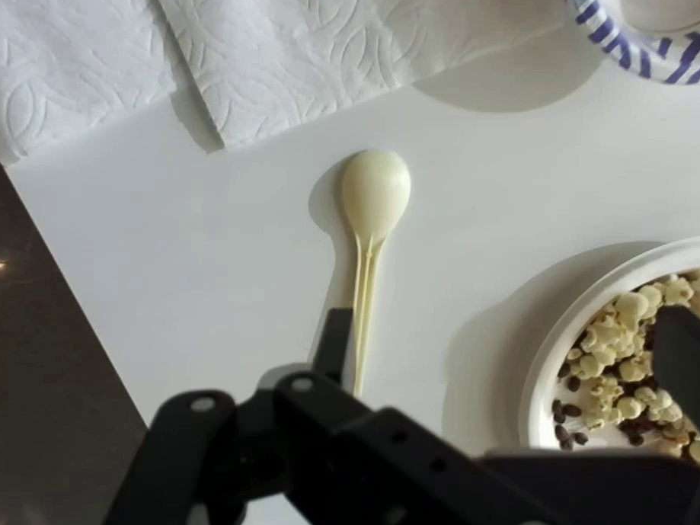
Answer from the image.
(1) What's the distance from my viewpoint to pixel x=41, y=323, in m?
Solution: 1.162 m
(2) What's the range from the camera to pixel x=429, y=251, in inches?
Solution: 12.6 in
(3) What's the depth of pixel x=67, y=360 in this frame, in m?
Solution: 1.189 m
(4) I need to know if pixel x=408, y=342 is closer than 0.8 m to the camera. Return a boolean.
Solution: True
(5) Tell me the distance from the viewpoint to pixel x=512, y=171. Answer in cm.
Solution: 30.4 cm
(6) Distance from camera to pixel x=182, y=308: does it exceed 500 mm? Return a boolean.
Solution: False
